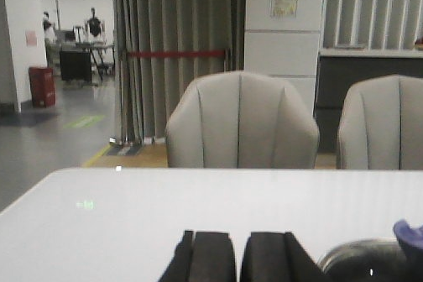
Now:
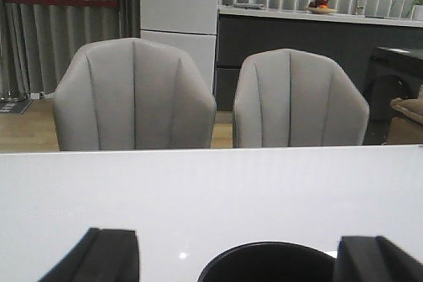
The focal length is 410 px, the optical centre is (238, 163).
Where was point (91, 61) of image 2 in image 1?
[201, 93]
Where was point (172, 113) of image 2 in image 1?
[274, 142]
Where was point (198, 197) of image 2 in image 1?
[305, 211]
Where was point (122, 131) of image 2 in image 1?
[226, 159]
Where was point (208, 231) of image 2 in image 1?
[318, 242]
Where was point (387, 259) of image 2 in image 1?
on the gripper
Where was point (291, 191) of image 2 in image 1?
[410, 210]
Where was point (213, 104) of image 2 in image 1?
[316, 133]
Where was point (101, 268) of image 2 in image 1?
on the gripper
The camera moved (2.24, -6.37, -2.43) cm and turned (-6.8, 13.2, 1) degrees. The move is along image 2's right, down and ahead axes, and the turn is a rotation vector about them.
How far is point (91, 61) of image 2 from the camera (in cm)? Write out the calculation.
In image 1: (201, 93)
Lens distortion: small
With the camera's turn undone = (201, 93) rotated by (6.8, -13.2, -1) degrees = (97, 38)
Disparity in y = 38 − 61 = -23 px
Pixels from centre = 38 − 163 = -125 px
Depth = (focal length × move down − pixels from centre × move ahead) / disparity = (410 × (-6.37) − (-125) × (-2.43)) / (-23) = (-2611.7 − 303.75) / (-23) = -2915.45 / (-23) = 126.8 cm
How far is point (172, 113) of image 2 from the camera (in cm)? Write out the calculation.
In image 1: (274, 142)
Lens distortion: small
With the camera's turn undone = (274, 142) rotated by (6.8, -13.2, -1) degrees = (178, 92)
Disparity in y = 92 − 113 = -21 px
Pixels from centre = 92 − 163 = -71 px
Depth = (focal length × move down − pixels from centre × move ahead) / disparity = (410 × (-6.37) − (-71) × (-2.43)) / (-21) = (-2611.7 − 172.53) / (-21) = -2784.23 / (-21) = 132.6 cm
